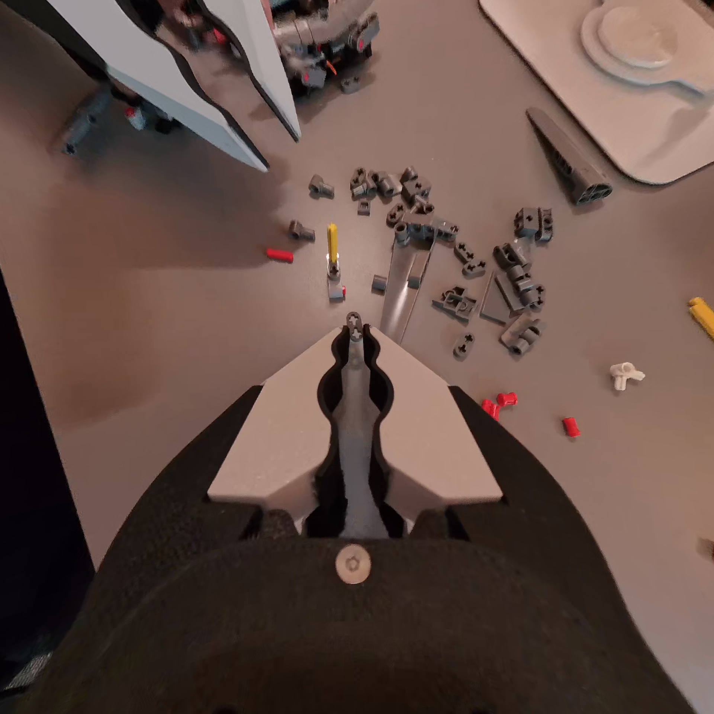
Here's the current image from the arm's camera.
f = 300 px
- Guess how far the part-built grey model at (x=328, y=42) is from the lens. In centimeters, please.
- Roughly 20.5 cm from the viewpoint.
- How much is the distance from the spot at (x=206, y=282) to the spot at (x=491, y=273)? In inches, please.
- Just about 6.8 in.
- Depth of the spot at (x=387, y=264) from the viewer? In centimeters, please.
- Approximately 18.5 cm.
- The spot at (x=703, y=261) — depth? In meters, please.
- I'd estimate 0.198 m.
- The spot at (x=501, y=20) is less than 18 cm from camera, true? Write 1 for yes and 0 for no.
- 0
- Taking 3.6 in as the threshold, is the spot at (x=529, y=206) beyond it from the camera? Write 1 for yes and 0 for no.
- 1
